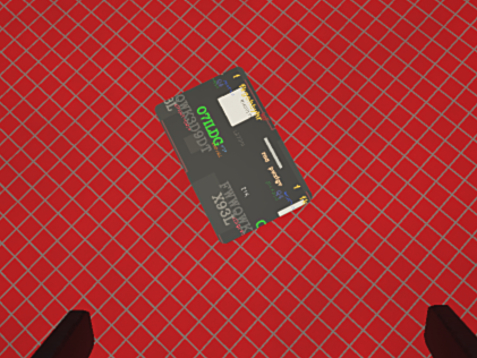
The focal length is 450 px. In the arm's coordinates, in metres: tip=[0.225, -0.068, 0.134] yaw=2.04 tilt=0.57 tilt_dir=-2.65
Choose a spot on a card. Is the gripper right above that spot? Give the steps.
Card: pixel (232, 154)
Spot straight below the gripper: (260, 316)
Error right in the image ≈ -0.013 m
Error up in the image ≈ 0.084 m
Image right, in the arm's axes = (cos(yaw), sin(yaw)) = (cos(2.04), sin(2.04)) = (-0.452, 0.892)
Image up, in the arm's axes = (-sin(yaw), cos(yaw)) = (-0.892, -0.452)
Move = error right · image right + error up · image up = -0.013 · (-0.452, 0.892) + 0.084 · (-0.892, -0.452) = (-0.069, -0.050) m
Goal = tip + move = (0.225, -0.068) + (-0.069, -0.050) = (0.156, -0.118) m
Length of the move = √((-0.069)² + (-0.050)²) = 0.085 m
Lined up (within 0.02 m)? 0.085 ≥ 0.02, so no
